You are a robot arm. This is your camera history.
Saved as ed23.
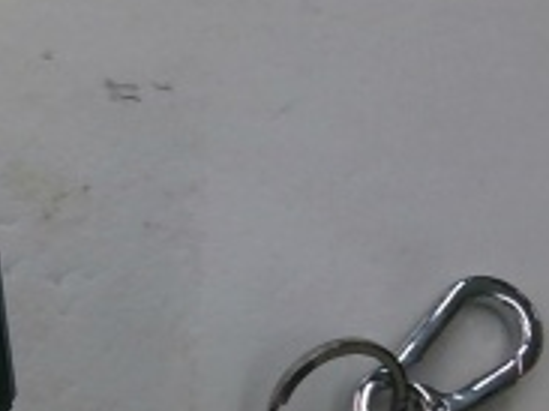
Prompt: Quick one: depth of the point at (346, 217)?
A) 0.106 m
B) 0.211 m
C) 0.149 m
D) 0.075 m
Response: C)

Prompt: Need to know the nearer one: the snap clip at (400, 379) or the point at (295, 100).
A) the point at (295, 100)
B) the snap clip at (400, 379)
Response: B)

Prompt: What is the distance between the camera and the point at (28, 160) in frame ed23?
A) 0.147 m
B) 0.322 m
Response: A)

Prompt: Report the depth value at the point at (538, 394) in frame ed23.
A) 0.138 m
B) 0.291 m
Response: A)

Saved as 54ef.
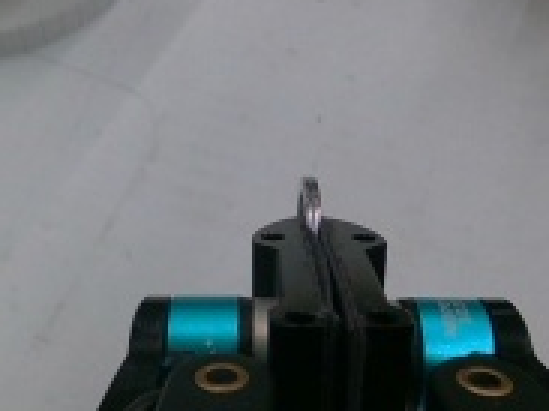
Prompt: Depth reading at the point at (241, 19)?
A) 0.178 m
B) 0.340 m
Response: B)

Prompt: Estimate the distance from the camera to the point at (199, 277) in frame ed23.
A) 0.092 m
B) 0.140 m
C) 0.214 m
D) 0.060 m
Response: B)

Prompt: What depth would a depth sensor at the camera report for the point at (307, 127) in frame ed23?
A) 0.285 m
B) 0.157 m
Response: B)

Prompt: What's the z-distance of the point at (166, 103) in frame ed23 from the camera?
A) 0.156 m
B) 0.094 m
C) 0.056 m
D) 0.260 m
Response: A)

